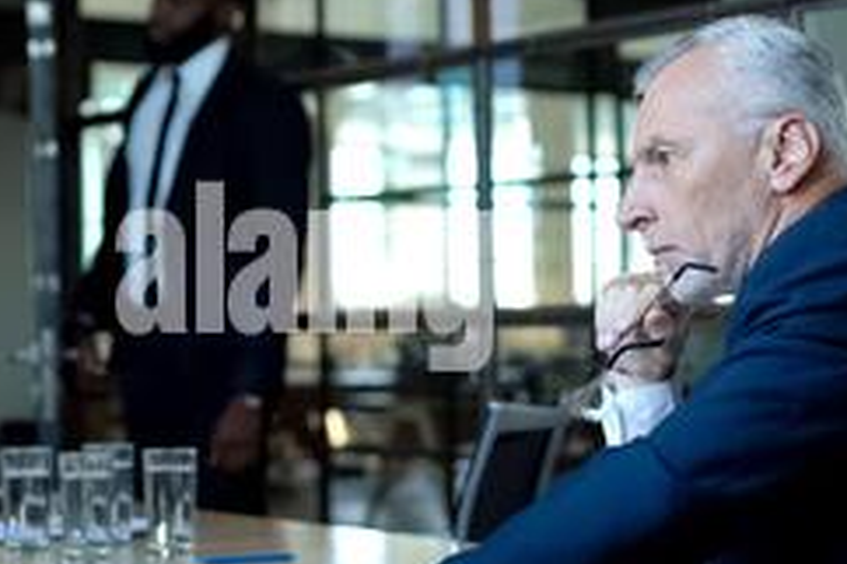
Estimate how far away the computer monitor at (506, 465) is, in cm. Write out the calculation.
Endpoints: (518, 402), (473, 543)
Real span ≈ 21.4 cm
Span in the image = √((518 - 473)² + (543 - 402)²) = 148 px
Focal length ≈ 2000 px
Depth = focal length · real span / span in the image = 2000 · 21.4 / 148 = 289.2 cm
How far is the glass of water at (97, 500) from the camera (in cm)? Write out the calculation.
Endpoints: (96, 448), (97, 554)
Real span ≈ 14.9 cm
Span in the image = √((97 - 96)² + (554 - 448)²) = 106 px
Depth = focal length · real span / span in the image = 2000 · 14.9 / 106 = 281.1 cm
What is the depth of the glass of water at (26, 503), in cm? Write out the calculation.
Endpoints: (26, 445), (26, 548)
Real span ≈ 14.5 cm
Span in the image = 548 - 445 = 103 px
Depth = focal length · real span / span in the image = 2000 · 14.5 / 103 = 281.6 cm
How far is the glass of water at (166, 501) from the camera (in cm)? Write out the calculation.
Endpoints: (169, 447), (169, 556)
Real span ≈ 15.4 cm
Span in the image = 556 - 447 = 109 px
Depth = focal length · real span / span in the image = 2000 · 15.4 / 109 = 282.6 cm
